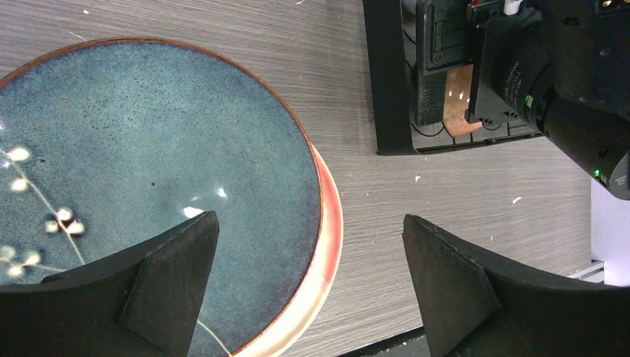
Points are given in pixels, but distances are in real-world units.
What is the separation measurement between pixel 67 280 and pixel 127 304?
0.56 inches

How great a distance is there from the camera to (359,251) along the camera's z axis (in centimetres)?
35.8

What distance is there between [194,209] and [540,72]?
0.752 ft

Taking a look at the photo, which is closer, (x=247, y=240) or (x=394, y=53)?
(x=247, y=240)

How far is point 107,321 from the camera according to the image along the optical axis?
0.069 m

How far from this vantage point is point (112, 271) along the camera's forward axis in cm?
7.7

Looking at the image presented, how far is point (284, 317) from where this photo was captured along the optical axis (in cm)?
25.2

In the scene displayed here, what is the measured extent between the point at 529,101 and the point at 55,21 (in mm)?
317

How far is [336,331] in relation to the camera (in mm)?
343

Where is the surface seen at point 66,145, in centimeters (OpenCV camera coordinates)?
(-14.6, -2.0, 18.6)

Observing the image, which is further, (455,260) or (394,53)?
(394,53)

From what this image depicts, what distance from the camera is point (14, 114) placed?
169mm

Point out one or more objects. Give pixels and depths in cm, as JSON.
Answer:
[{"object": "dark teal speckled plate", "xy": [148, 149], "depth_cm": 20.8}, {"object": "pink plate", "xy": [330, 224], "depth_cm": 27.1}]

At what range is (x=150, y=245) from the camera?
0.326 feet

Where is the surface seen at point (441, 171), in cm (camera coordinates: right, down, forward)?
(16.9, -1.0, 42.6)

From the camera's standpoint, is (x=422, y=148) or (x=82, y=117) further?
(x=422, y=148)

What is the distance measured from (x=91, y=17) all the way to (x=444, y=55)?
258 millimetres

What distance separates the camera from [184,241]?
11.0cm
